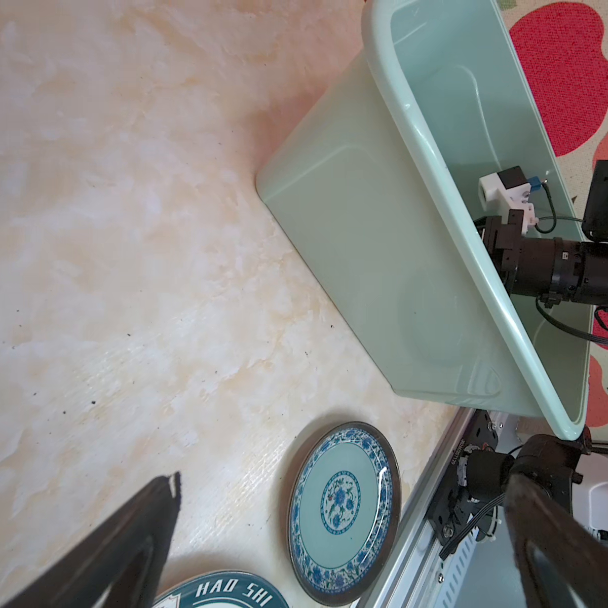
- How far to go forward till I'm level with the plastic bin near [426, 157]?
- around 15.1 cm
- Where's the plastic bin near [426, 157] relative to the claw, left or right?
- right
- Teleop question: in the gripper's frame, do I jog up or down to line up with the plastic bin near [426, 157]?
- up
